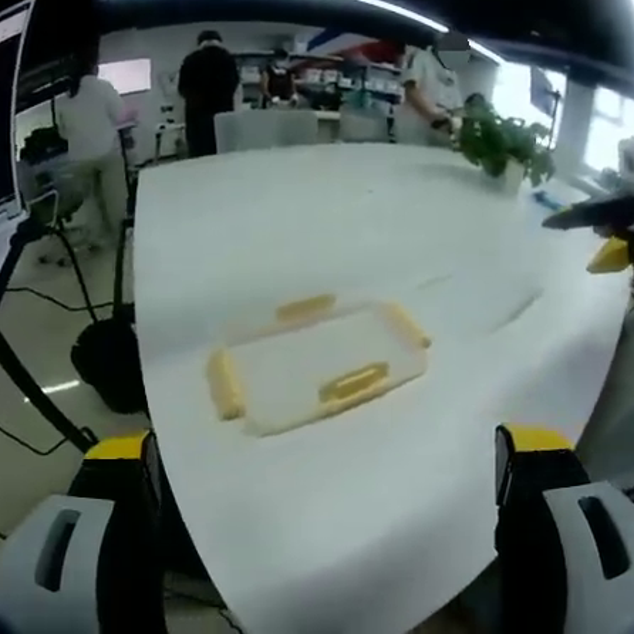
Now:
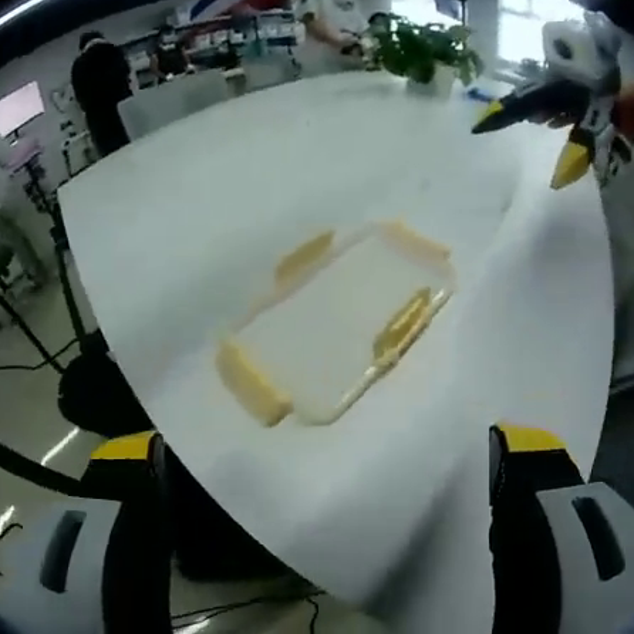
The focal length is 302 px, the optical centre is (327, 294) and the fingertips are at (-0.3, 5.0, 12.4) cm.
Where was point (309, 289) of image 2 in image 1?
[300, 334]
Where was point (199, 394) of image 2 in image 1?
[187, 378]
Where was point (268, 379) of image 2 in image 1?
[238, 388]
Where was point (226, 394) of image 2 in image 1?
[205, 385]
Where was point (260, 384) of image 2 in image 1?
[230, 389]
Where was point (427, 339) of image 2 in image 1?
[376, 403]
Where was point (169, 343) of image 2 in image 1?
[181, 335]
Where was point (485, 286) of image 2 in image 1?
[454, 376]
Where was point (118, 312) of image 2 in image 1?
[153, 300]
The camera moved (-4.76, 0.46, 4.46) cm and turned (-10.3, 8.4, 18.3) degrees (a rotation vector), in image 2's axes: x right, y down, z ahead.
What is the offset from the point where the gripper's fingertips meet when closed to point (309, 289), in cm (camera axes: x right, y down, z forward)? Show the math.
Match in image 1: (300, 334)
Lens distortion: small
Without the rotation = (300, 334) rotated by (10.3, -8.4, -18.3) degrees = (261, 294)
Parallax in x = 261 - 309 = -48 px
Pixels from centre = 261 - 327 = -66 px
Depth = (focal length · move right - pixels from centre · move ahead) / parallax = (302 · (-4.76) - (-66) · 4.46) / (-48) = (-1437.52 - (-294.36)) / (-48) = -1143.16 / (-48) = 23.8 cm
Right of the camera = (x - centre x) · depth / focal length = (309 - 327) · 23.8 / 302 = -1.4 cm
Down from the camera = (y - centre y) · depth / focal length = (289 - 294) · 23.8 / 302 = -0.4 cm
Offset = (right, down, depth) - fingertips = (-1.4, -0.4, 23.8) - (-0.3, 5.0, 12.4) = (-1.1, -5.4, 11.4) cm
Is that point where the fingertips would close? no
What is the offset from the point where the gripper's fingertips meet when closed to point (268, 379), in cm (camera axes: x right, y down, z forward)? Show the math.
Match in image 1: (238, 388)
Lens distortion: small
Without the rotation = (238, 388) rotated by (10.3, -8.4, -18.3) degrees = (220, 365)
Parallax in x = 220 - 268 = -48 px
Pixels from centre = 220 - 327 = -107 px
Depth = (focal length · move right - pixels from centre · move ahead) / parallax = (302 · (-4.76) - (-107) · 4.46) / (-48) = (-1437.52 - (-477.22)) / (-48) = -960.3 / (-48) = 20.0 cm
Right of the camera ≈ -4.1 cm
Down from the camera ≈ 5.9 cm
Offset = (right, down, depth) - fingertips = (-4.1, 5.9, 20.0) - (-0.3, 5.0, 12.4) = (-3.8, 0.9, 7.6) cm
Is that point where the fingertips would close? no
